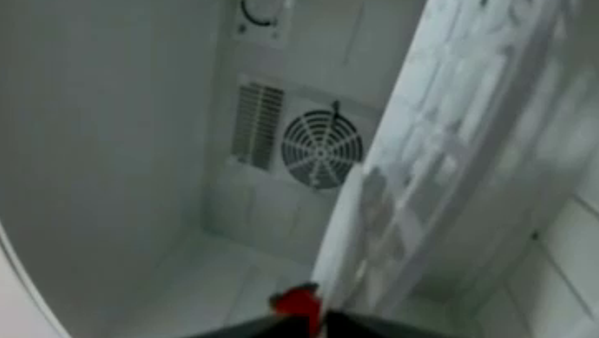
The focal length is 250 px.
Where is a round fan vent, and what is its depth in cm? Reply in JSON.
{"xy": [323, 144], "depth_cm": 23.9}
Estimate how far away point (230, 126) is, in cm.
25.0
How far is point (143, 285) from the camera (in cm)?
22.4
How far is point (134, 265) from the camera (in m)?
0.206
